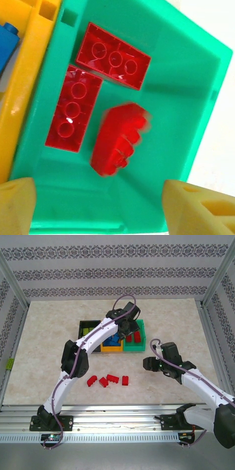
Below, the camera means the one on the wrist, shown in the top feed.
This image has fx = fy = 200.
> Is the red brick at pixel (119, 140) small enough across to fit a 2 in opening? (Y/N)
Y
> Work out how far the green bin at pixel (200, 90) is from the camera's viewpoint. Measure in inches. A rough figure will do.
6
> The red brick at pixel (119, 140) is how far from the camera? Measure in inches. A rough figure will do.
6
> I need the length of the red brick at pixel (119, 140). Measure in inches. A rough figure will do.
3
